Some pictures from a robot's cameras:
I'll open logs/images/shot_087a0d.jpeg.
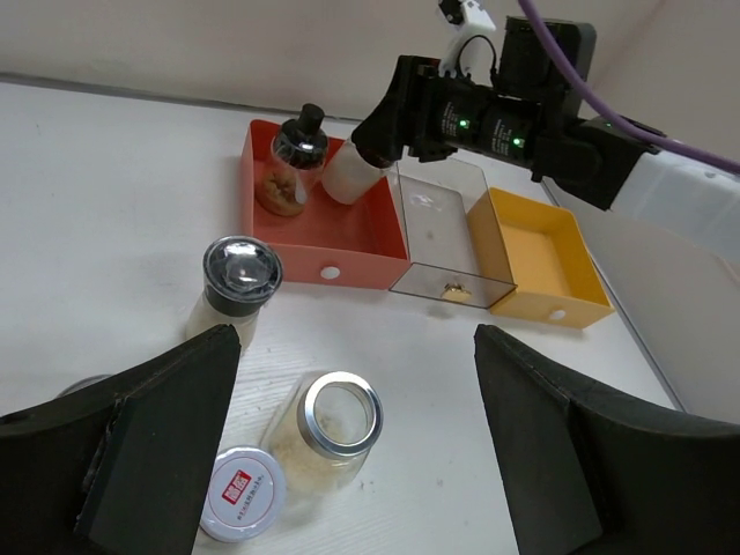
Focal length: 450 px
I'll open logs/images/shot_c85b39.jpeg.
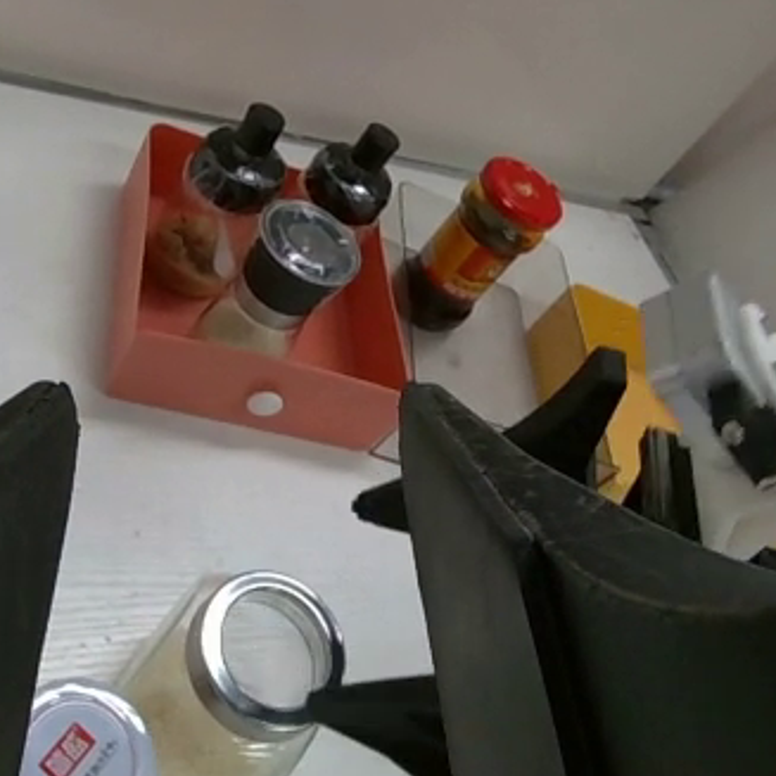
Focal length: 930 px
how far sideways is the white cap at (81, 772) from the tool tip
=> 0.062 m to the left
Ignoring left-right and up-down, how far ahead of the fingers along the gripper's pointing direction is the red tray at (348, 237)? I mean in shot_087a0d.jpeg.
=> about 0.337 m
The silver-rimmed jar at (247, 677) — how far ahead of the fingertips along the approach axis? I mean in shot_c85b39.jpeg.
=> about 0.035 m
